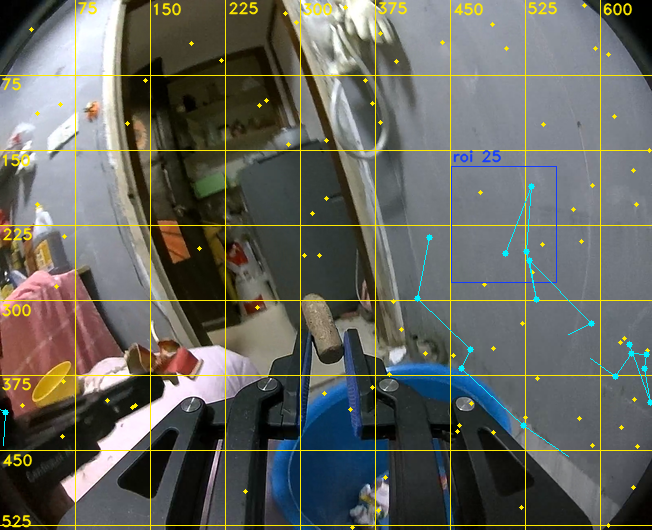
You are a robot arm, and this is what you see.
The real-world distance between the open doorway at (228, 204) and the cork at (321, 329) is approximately sixty-eight inches.
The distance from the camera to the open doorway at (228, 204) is sixty-four inches.
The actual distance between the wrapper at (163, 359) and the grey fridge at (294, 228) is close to thirty-nine inches.
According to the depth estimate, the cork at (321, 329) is five inches from the camera.
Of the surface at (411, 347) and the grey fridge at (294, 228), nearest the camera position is the surface at (411, 347).
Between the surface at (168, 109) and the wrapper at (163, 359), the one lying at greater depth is the surface at (168, 109).
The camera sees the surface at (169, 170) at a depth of forty-nine inches.
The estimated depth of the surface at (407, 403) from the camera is three inches.
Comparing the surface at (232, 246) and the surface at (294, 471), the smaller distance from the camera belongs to the surface at (294, 471).
